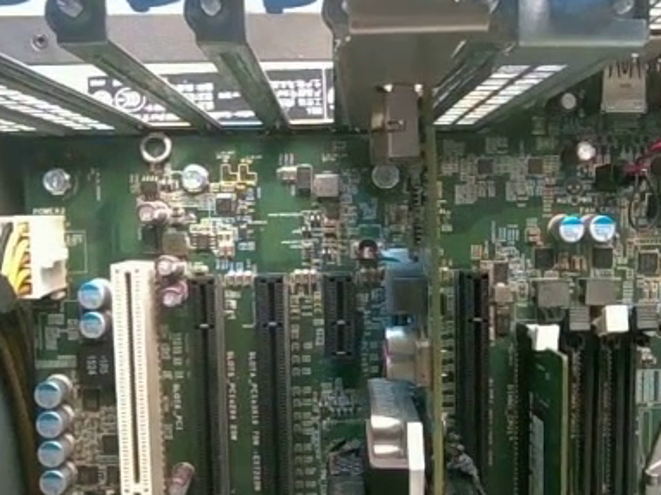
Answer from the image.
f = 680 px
Of the surface at column 214, row 0 and the surface at column 171, row 421, which sits deeper in the scene?
Options: the surface at column 214, row 0 | the surface at column 171, row 421
the surface at column 171, row 421

Depth reading at the motherboard at column 245, row 213?
Options: 10.2 centimetres | 21.1 centimetres
21.1 centimetres

How far away does the surface at column 188, row 214 sit from the point where this was shot?
Options: 21.1 centimetres | 7.1 centimetres | 36.5 centimetres | 12.2 centimetres
21.1 centimetres

So how far is the motherboard at column 245, row 213 from the surface at column 171, row 421?
Options: 4.6 centimetres | 10.5 centimetres | 6.9 centimetres | 3.0 centimetres
6.9 centimetres

In this picture, how far from the camera is the surface at column 314, row 164?
Options: 21.0 centimetres | 42.8 centimetres | 10.3 centimetres | 87.2 centimetres
21.0 centimetres

What's the camera's distance to the surface at column 197, row 264?
Options: 21.1 centimetres | 14.2 centimetres
21.1 centimetres

